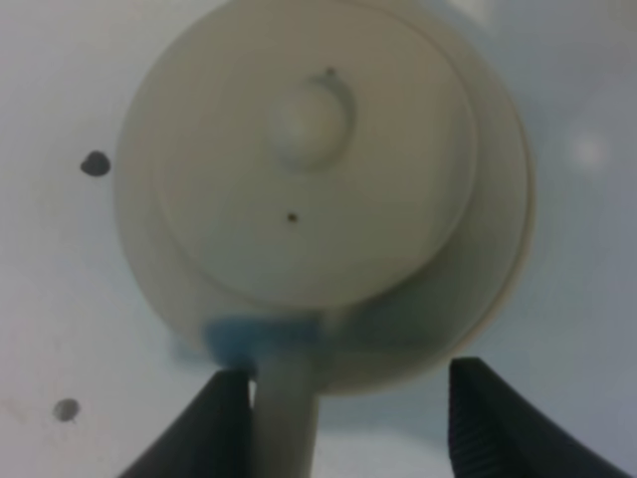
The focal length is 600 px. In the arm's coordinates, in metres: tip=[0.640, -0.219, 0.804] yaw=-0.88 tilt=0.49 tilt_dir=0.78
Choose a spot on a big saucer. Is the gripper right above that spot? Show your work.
Big saucer: pixel (520, 230)
Spot straight below the gripper: (331, 360)
Error right in the picture ≈ 0.053 m
Error up in the picture ≈ 0.037 m
Picture right, in the arm's axes = (cos(yaw), sin(yaw)) = (cos(-0.88), sin(-0.88)) = (0.637, -0.771)
Picture up, in the arm's axes = (-sin(yaw), cos(yaw)) = (0.771, 0.637)
Move = error right × picture right + error up × picture up = 0.053 × (0.637, -0.771) + 0.037 × (0.771, 0.637) = (0.062, -0.017) m
Target = tip + move = (0.640, -0.219) + (0.062, -0.017) = (0.702, -0.236) m
Length of the move = √(0.062² + (-0.017)²) = 0.064 m
Lined up (within 0.02 m)? 0.064 ≥ 0.02, so no
